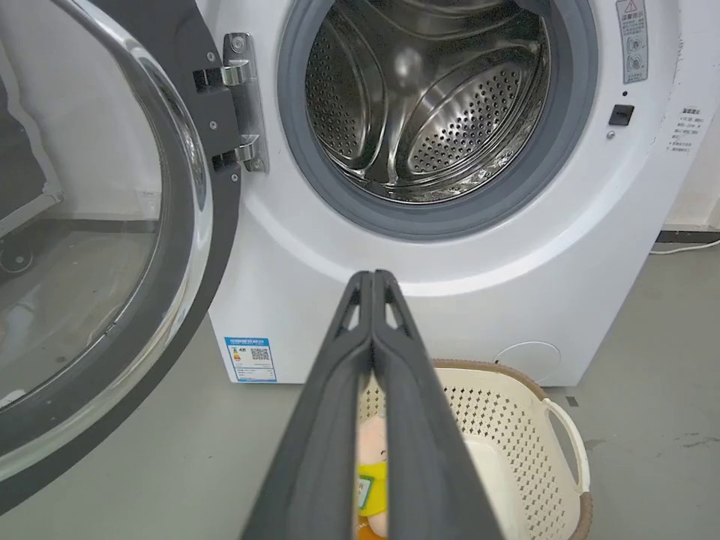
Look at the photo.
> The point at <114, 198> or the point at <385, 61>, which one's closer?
point at <114, 198>
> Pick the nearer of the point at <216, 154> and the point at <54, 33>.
point at <54, 33>
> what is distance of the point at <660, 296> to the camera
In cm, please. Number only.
85.0
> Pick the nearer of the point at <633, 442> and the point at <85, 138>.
point at <85, 138>
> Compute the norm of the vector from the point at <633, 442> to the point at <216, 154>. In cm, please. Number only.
73.7
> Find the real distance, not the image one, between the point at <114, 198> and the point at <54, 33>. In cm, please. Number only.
12.2
